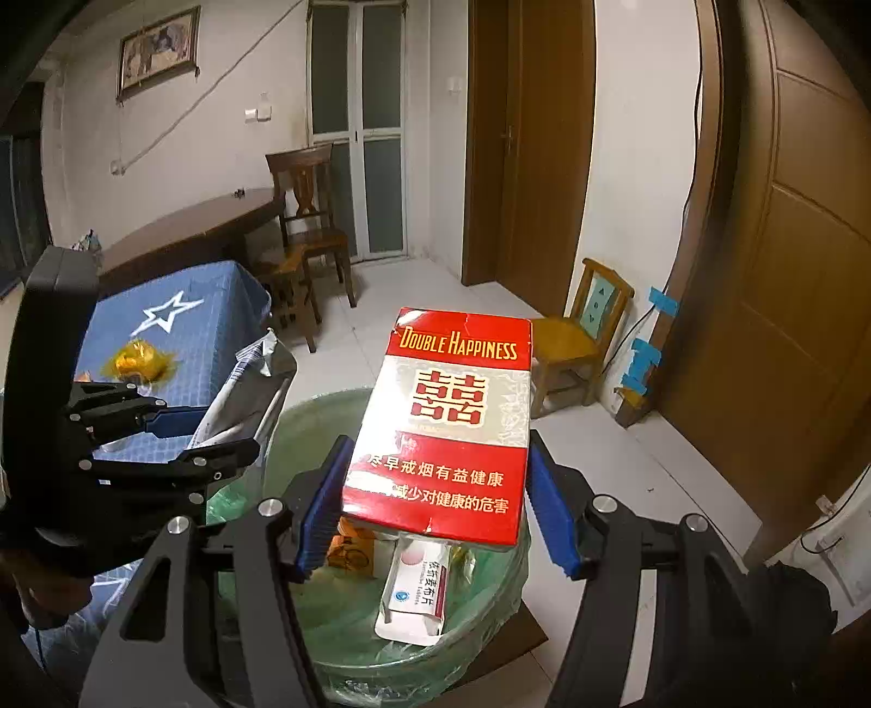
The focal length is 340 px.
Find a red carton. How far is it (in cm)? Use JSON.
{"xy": [440, 453], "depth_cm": 9.8}
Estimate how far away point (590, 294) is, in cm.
108.4
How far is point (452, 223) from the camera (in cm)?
195.1
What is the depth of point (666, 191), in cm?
69.7
